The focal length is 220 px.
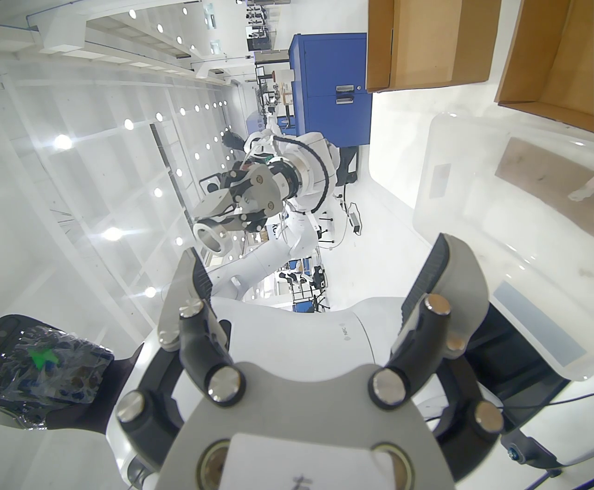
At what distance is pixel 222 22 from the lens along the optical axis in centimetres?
496.8

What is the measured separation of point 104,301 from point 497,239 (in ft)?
14.822

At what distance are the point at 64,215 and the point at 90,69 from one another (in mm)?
2319

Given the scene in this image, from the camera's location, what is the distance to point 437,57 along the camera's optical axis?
1.324 feet

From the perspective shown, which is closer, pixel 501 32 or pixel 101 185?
pixel 501 32

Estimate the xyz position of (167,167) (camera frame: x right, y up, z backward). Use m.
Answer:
(-3.062, 1.476, -4.888)

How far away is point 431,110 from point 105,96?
503.0cm

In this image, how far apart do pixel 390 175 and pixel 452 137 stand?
28.9 centimetres

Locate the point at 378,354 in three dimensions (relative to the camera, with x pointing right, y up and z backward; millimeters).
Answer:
(140, -225, -407)

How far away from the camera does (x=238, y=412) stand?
53 mm

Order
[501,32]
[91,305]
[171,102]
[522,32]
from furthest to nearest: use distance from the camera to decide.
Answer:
[171,102] > [91,305] > [501,32] > [522,32]

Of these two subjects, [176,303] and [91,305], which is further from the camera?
[91,305]

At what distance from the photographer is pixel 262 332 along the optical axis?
41.8 centimetres

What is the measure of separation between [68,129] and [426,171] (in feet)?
14.662

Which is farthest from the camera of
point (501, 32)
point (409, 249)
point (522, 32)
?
point (409, 249)

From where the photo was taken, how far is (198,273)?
0.097 meters

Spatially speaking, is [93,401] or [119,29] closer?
[93,401]

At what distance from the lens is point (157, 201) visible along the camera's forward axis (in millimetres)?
4538

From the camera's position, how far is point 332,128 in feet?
4.330

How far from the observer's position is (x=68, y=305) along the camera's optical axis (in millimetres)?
2690

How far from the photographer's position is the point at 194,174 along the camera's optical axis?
5711 mm

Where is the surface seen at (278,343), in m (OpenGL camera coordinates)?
(-0.045, -0.205, -0.409)

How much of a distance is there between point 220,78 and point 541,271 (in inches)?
292.19
